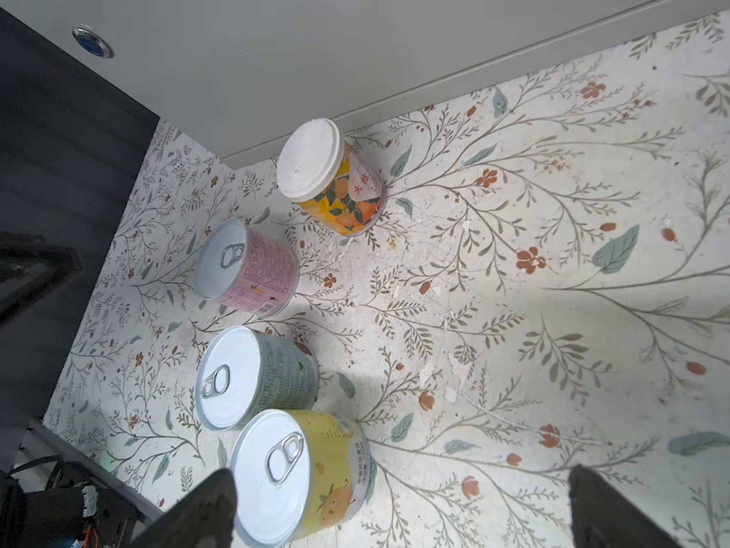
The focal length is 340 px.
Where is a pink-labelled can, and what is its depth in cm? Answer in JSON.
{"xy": [246, 270], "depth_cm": 29.7}
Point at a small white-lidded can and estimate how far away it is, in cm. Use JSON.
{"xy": [259, 371], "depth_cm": 24.5}
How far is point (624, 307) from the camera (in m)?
0.196
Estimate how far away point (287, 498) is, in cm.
20.2
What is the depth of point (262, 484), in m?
0.215
